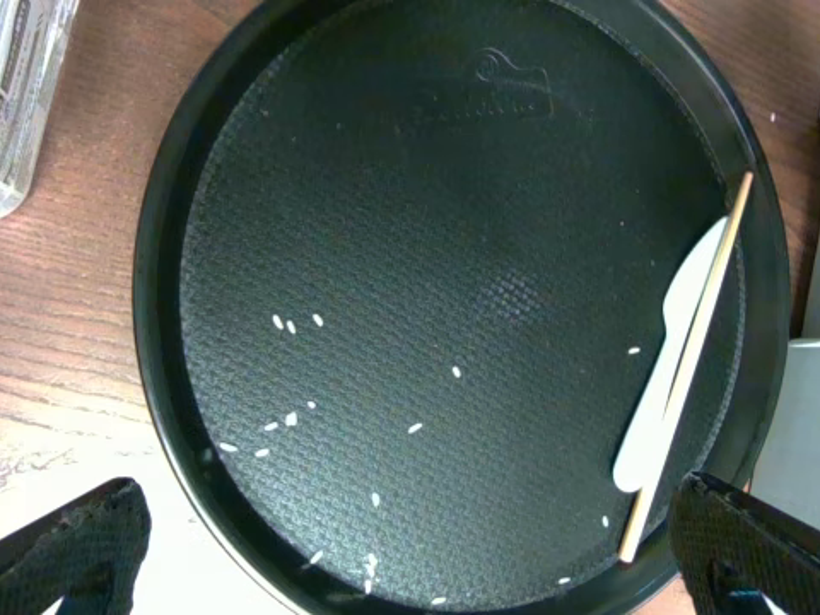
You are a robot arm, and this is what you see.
Fingertips: closer than 40 centimeters to the white spoon located at 685,289? Answer: yep
